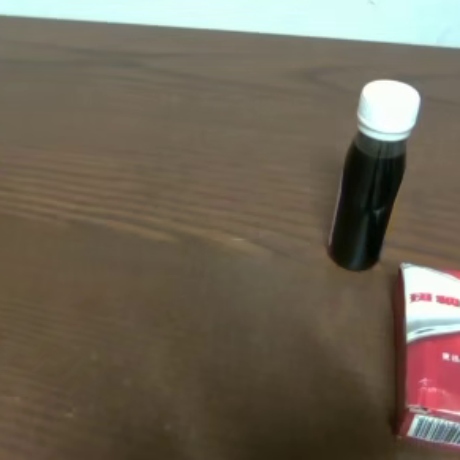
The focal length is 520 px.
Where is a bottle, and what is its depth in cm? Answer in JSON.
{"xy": [389, 98], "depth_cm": 25.3}
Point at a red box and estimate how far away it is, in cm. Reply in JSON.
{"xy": [452, 302], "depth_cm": 25.7}
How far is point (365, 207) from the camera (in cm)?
28.6
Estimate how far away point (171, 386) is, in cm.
25.8
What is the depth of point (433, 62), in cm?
53.4
